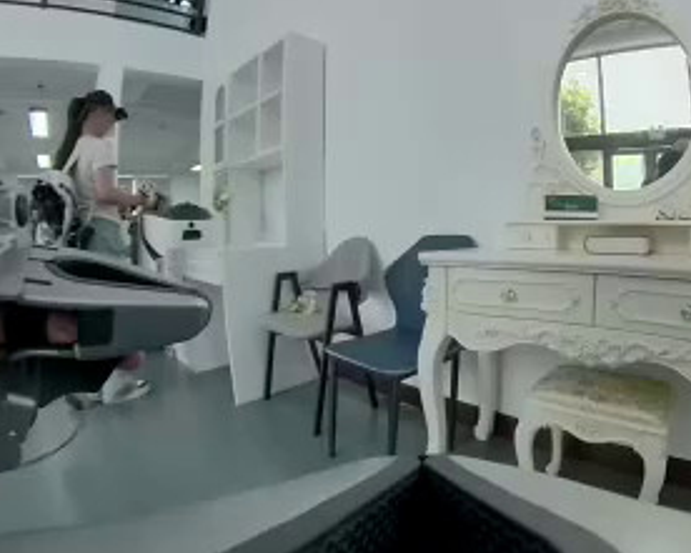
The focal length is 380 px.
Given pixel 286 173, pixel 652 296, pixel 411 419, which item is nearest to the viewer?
pixel 652 296

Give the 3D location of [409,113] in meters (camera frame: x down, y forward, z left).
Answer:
(-0.692, 1.507, -0.251)

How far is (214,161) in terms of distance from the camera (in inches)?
101.73

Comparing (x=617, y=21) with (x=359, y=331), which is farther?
(x=359, y=331)

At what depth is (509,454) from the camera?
4.016 feet

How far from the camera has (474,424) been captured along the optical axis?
56.44 inches

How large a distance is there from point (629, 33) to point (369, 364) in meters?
1.328

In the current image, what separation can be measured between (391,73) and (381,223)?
683mm

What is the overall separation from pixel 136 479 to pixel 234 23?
3.051 meters

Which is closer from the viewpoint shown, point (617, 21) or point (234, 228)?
point (617, 21)

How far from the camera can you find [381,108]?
162.3cm

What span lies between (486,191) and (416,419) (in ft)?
3.294

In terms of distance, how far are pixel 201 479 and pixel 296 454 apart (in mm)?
353

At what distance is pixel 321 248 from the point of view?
80.35 inches

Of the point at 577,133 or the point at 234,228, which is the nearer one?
the point at 577,133

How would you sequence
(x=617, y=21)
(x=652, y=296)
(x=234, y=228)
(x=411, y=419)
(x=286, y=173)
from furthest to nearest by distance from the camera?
(x=234, y=228)
(x=286, y=173)
(x=411, y=419)
(x=617, y=21)
(x=652, y=296)

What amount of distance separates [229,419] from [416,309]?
3.274 ft

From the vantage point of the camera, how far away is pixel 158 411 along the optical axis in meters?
1.807

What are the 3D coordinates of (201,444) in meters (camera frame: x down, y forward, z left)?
(0.678, 1.500, 0.607)

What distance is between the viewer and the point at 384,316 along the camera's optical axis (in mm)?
1722

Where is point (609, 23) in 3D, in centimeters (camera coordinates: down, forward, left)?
(-80.8, 85.2, -78.6)

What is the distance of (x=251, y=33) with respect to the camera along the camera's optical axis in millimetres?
2473

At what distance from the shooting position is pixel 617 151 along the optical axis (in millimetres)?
917
